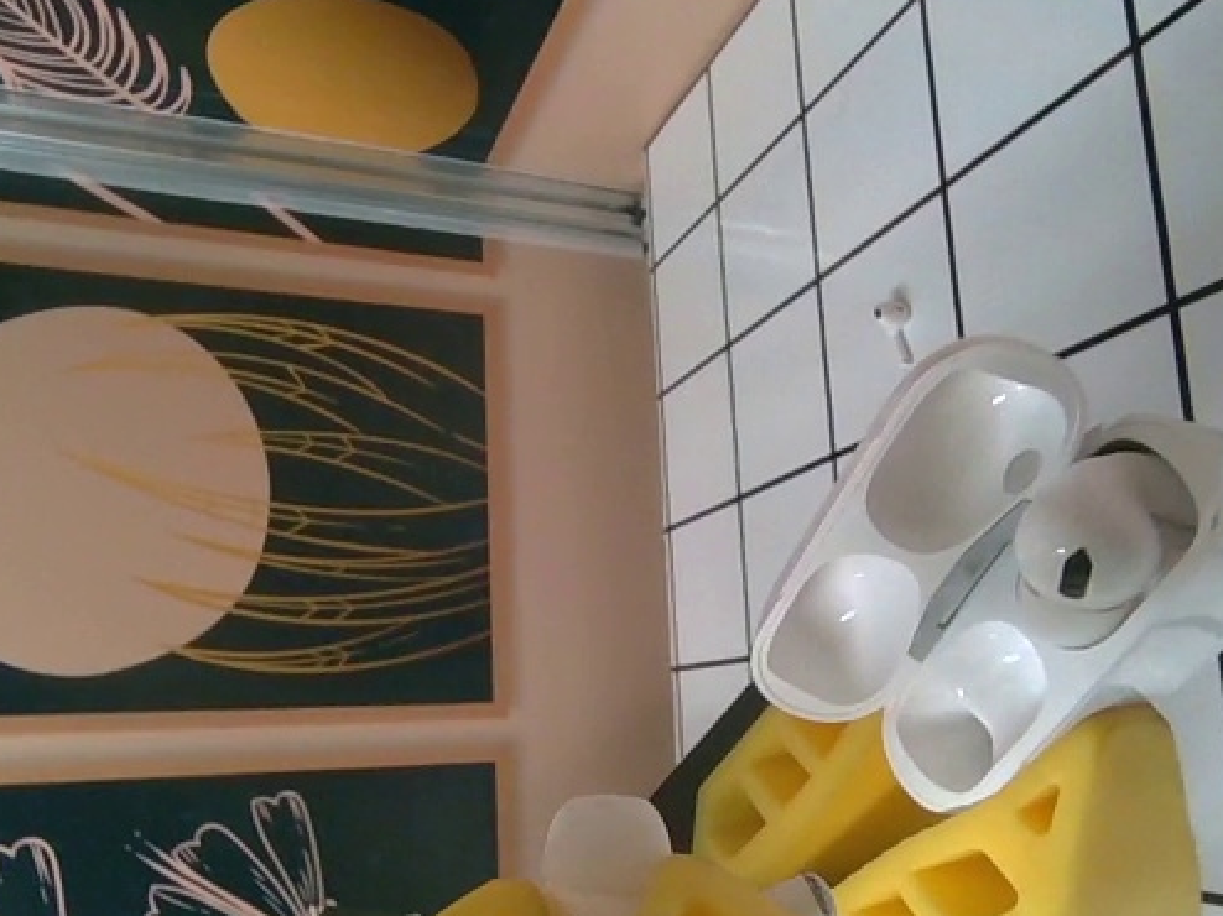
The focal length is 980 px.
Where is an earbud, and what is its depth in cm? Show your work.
Location: (1090, 543)
Edges: (1027, 609), (1169, 468)
Size in pixels = √((1169 - 1027)² + (609 - 468)²) = 200 px
Real size ≈ 2.2 cm
Distance from the camera = focal length · real size / size in pixels = 980 · 2.2 / 200 = 10.8 cm
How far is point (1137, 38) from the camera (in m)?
0.351
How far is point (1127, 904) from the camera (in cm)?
12.0
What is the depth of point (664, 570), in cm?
71.6
